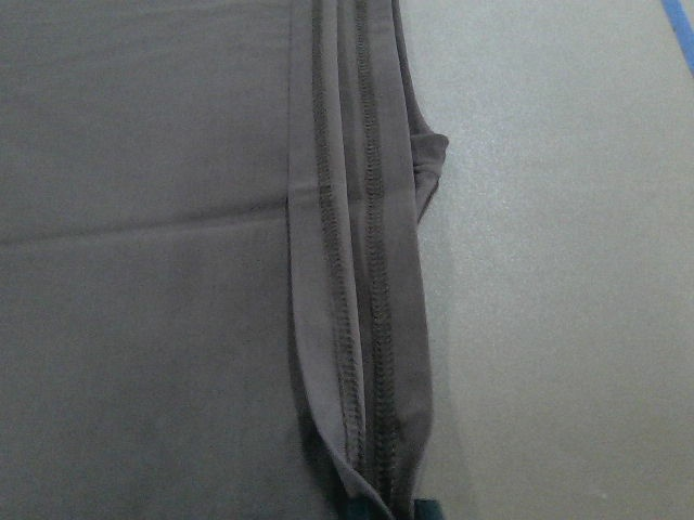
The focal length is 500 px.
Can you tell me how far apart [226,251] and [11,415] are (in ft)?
0.329

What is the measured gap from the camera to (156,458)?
177mm

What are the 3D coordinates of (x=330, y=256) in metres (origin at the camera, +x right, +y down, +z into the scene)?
(-0.008, -0.001, 0.209)

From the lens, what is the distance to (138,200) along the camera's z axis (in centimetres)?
23.3

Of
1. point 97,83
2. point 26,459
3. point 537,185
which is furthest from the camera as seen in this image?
point 97,83

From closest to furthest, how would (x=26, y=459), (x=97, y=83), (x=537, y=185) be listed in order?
1. (x=26, y=459)
2. (x=537, y=185)
3. (x=97, y=83)

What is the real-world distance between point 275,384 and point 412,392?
5.1 centimetres

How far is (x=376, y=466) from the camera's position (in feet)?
0.556

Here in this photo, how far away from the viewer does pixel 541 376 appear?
185 mm

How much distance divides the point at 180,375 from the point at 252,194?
8.7 centimetres

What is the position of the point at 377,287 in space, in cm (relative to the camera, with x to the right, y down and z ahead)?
(1.2, 1.2, 20.4)

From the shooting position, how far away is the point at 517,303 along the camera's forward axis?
0.199m

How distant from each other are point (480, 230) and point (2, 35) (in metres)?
0.305

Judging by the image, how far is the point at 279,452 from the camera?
17.6cm

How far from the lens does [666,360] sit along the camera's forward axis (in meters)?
0.185

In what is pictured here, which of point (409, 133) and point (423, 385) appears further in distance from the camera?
point (409, 133)

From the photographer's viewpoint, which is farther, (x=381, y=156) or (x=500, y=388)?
(x=381, y=156)

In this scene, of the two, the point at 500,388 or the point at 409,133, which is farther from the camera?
the point at 409,133

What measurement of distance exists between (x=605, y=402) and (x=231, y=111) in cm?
21.3

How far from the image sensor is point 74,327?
20.3 centimetres

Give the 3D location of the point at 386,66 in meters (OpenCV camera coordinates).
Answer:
(0.020, -0.101, 0.264)

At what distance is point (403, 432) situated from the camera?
174 mm

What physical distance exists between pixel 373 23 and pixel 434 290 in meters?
0.168
